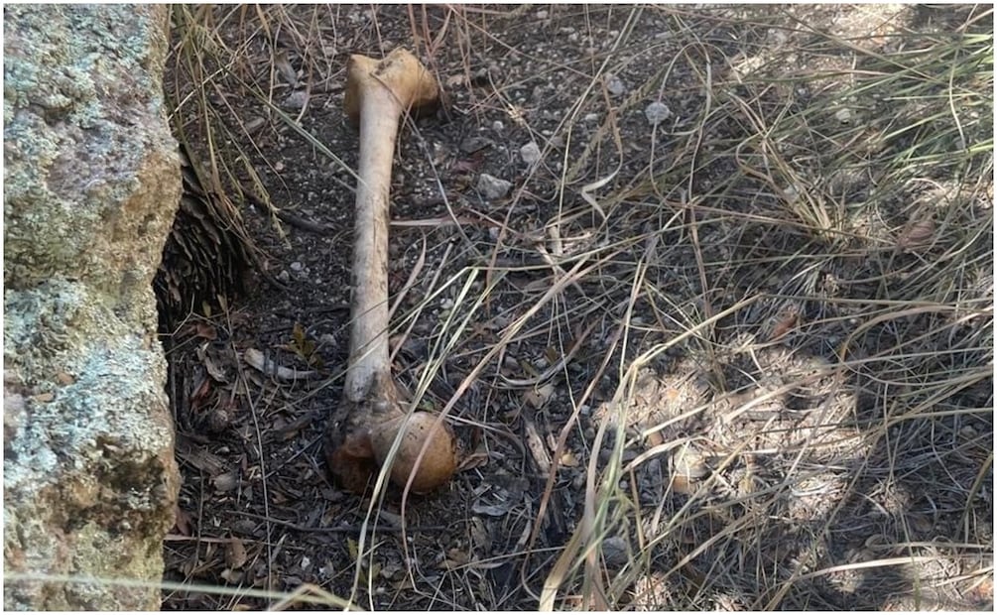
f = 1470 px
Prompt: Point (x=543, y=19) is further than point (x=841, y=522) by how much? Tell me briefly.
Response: 29.2 centimeters behind.

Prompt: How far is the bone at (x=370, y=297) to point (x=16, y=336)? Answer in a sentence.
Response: I'd say 29.3 centimeters.

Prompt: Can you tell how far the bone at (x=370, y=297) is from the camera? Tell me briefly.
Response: 98.0 centimeters, roughly.

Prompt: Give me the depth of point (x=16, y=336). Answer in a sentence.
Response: It's roughly 73.2 centimeters from the lens.

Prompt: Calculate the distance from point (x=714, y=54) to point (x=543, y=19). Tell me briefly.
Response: Roughly 14.7 centimeters.

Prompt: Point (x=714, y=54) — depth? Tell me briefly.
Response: Roughly 112.6 centimeters from the viewpoint.

